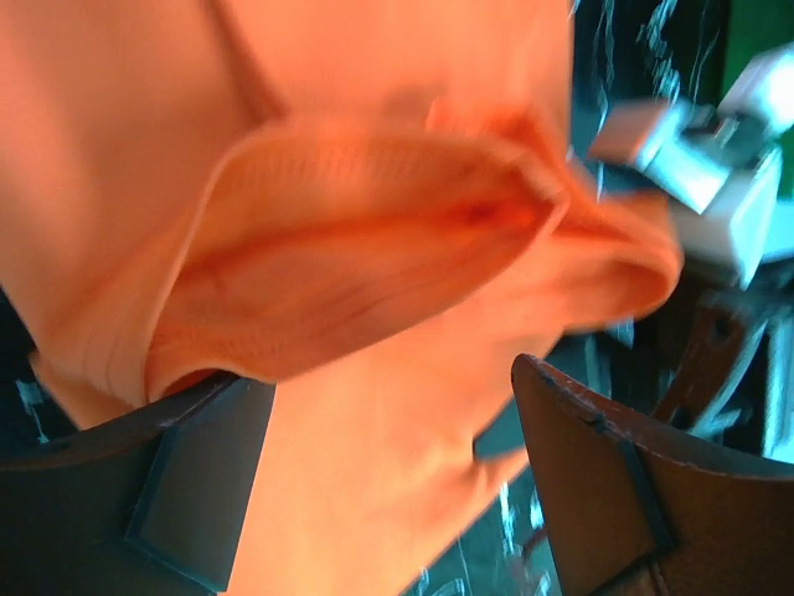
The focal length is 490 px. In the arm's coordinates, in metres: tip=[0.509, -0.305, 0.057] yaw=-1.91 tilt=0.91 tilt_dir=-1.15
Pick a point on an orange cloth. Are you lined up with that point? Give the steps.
Orange cloth: at (137, 248)
Where the gripper would land if it went straight down: (328, 336)
Gap right in the image ≈ -0.059 m
Gap up in the image ≈ 0.038 m
Image right, in the arm's axes = (cos(yaw), sin(yaw)) = (cos(-1.91), sin(-1.91)) = (-0.333, -0.943)
Image up, in the arm's axes = (-sin(yaw), cos(yaw)) = (0.943, -0.333)
Move = gap right × image right + gap up × image up = -0.059 × (-0.333, -0.943) + 0.038 × (0.943, -0.333) = (0.055, 0.043) m
New position = tip + move = (0.509, -0.305) + (0.055, 0.043) = (0.564, -0.262) m
Distance to move = √(0.055² + 0.043²) = 0.070 m
Lined up (within 0.02 m)? 0.070 ≥ 0.02, so no
